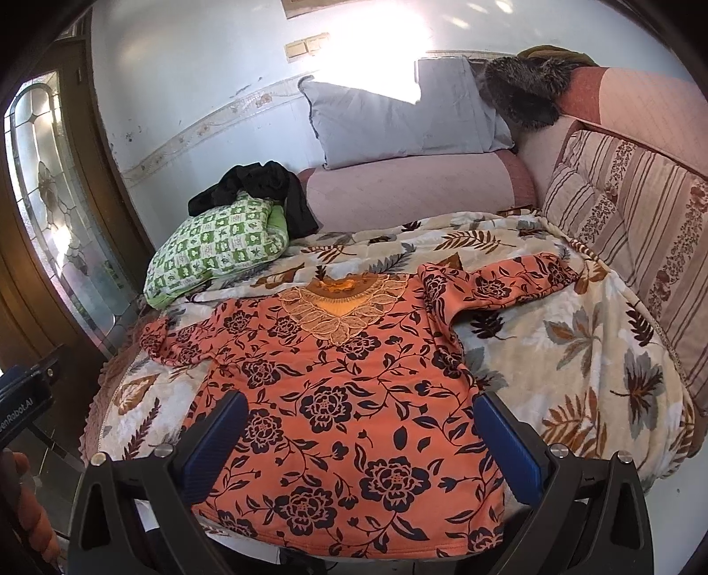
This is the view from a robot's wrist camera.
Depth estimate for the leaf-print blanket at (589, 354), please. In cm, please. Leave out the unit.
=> 31.5
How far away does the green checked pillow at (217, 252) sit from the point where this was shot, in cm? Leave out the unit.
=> 66.1
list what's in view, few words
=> floral top, leaf-print blanket, pillows, cushions, door, gripper
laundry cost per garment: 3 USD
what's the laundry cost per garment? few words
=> 3 USD per garment
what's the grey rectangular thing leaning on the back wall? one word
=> pillow
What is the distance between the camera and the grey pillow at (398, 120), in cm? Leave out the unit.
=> 68.1
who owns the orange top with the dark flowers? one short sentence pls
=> Can't tell who owns it from the photo.
